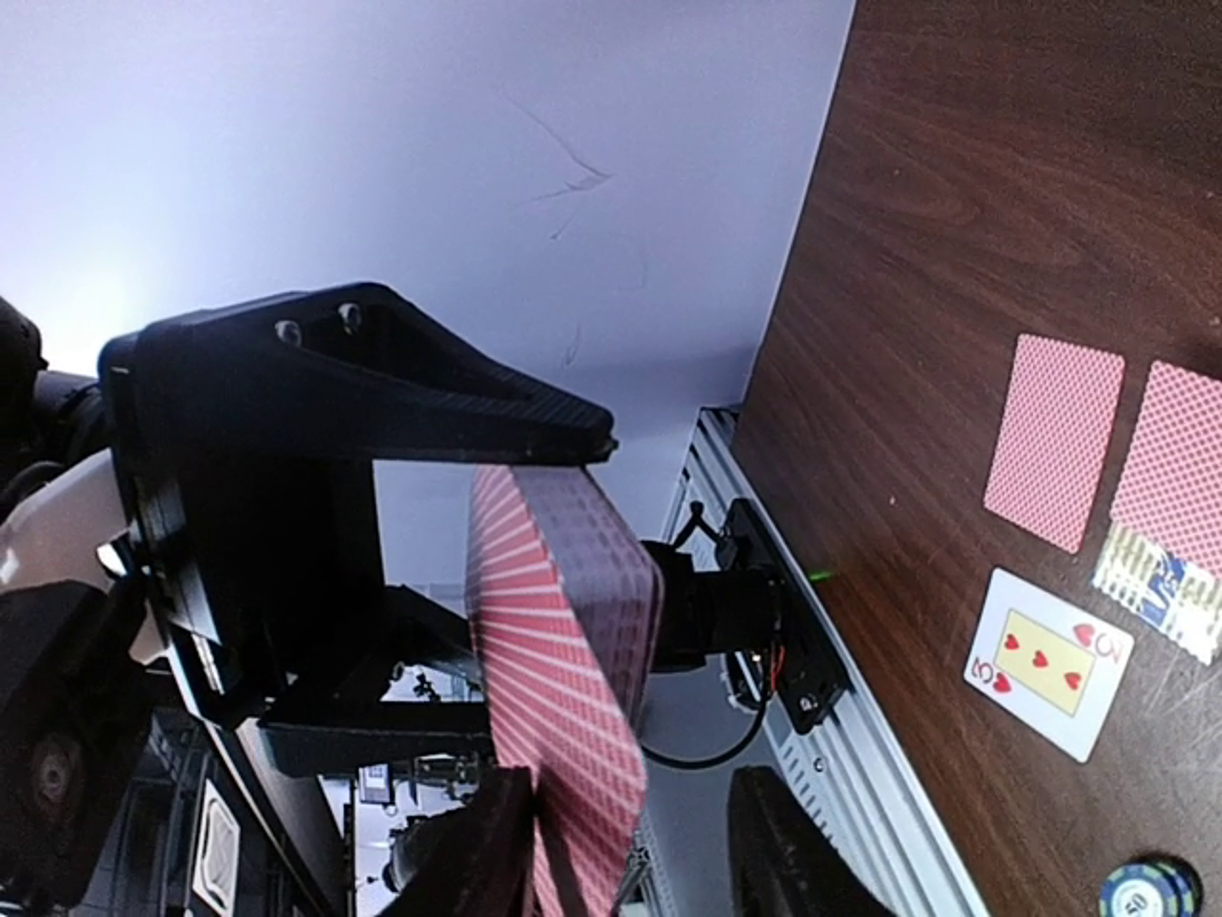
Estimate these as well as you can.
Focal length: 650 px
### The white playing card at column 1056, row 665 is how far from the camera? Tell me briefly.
Estimated at 23.6 centimetres.

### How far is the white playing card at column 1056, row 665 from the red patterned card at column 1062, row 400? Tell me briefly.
About 12.0 centimetres.

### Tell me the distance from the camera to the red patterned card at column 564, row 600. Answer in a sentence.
The red patterned card at column 564, row 600 sits about 7.8 centimetres away.

